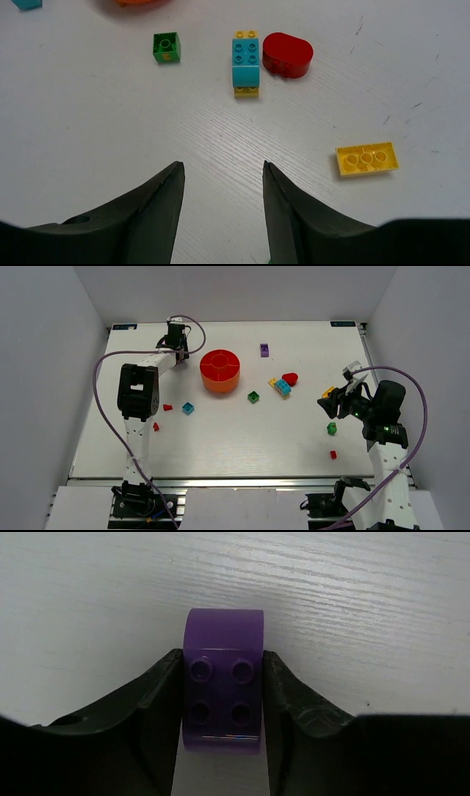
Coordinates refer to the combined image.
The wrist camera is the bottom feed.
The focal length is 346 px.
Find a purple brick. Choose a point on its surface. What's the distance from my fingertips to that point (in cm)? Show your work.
Where the fingertips would meet: pixel (223, 657), depth ≈ 14.9 cm
Purple brick: pixel (224, 637), depth ≈ 13.2 cm
Ahead = object depth − fingertip depth = 13.2 − 14.9 = -1.7 cm
Right of the fingertips ≈ 0.1 cm
Down from the fingertips ≈ -1.0 cm
Straight-line distance = √(ahead² + right² + down²) = √((-1.7)² + 0.1² + (-1.0)²) = 2.0 cm
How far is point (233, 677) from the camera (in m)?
0.128
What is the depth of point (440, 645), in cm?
14.6
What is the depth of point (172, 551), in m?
0.153
